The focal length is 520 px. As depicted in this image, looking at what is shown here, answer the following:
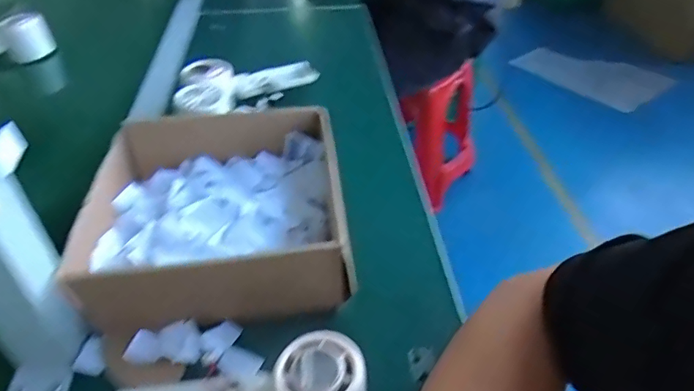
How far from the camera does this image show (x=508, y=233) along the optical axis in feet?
5.399

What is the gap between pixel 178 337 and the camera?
392 millimetres

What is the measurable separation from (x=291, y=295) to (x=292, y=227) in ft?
0.247

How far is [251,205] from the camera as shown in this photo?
1.528 feet

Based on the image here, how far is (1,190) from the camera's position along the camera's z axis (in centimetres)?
31.7

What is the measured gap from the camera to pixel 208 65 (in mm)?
638

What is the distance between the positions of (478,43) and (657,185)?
87.8cm

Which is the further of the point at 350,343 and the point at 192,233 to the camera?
the point at 192,233

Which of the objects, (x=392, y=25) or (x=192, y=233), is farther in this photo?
(x=392, y=25)

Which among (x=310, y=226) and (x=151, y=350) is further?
(x=310, y=226)

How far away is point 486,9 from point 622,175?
86.1 cm

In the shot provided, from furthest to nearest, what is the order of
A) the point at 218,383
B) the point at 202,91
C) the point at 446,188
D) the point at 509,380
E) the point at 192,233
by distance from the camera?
the point at 446,188
the point at 202,91
the point at 192,233
the point at 218,383
the point at 509,380

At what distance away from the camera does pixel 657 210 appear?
1759 millimetres

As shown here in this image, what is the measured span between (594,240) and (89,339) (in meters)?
1.552

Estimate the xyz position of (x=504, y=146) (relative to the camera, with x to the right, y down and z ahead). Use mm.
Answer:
(518, -162, 1702)

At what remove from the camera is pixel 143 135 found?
1.684 ft

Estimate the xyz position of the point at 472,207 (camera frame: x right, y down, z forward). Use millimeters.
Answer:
(398, 38, 1644)

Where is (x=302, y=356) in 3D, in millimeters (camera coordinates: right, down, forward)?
(-28, 103, 330)

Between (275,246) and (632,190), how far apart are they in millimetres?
1682

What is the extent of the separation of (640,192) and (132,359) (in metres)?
1.797

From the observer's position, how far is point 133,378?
14.72 inches

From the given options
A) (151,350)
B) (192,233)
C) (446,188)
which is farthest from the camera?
(446,188)

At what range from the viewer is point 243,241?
43.8 cm
